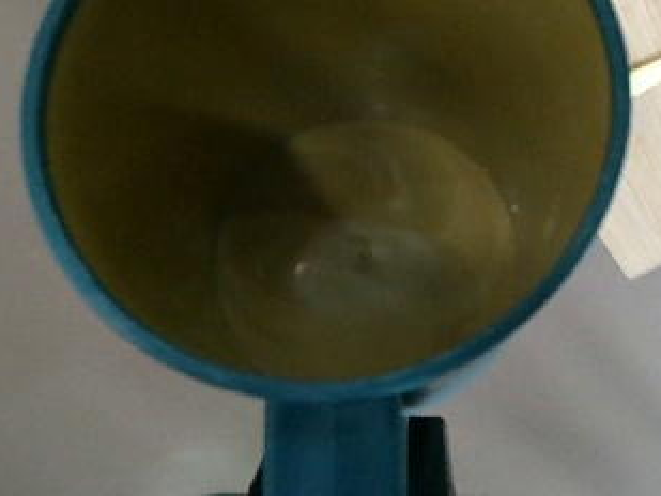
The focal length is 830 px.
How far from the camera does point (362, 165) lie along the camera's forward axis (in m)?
0.185

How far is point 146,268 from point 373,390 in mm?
49

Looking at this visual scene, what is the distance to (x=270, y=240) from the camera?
183 mm

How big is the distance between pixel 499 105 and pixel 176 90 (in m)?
0.059

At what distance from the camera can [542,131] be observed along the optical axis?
14.1 cm

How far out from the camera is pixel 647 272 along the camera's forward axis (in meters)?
0.705

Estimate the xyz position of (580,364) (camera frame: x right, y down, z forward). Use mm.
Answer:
(243, 112, 793)

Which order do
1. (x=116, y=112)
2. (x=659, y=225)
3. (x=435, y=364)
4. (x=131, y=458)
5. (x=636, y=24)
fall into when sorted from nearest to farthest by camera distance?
(x=435, y=364) → (x=116, y=112) → (x=636, y=24) → (x=659, y=225) → (x=131, y=458)

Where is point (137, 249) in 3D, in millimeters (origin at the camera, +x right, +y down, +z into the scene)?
(-30, 0, 137)

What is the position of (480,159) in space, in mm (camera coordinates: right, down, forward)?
(33, -19, 177)

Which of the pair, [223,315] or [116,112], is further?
[223,315]

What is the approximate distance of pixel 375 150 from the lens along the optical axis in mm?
184

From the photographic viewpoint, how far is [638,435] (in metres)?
0.887

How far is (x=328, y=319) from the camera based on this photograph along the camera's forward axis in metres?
0.177

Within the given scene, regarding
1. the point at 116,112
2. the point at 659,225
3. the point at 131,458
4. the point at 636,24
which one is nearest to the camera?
the point at 116,112

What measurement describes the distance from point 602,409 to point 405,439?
31.22 inches

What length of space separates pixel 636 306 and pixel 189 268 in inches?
25.63

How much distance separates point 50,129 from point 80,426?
2.455ft

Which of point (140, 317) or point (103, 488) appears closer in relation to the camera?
point (140, 317)

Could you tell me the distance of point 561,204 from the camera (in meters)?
0.132

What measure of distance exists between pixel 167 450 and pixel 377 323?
715 millimetres

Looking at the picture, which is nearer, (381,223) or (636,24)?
(381,223)

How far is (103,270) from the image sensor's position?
0.371 ft
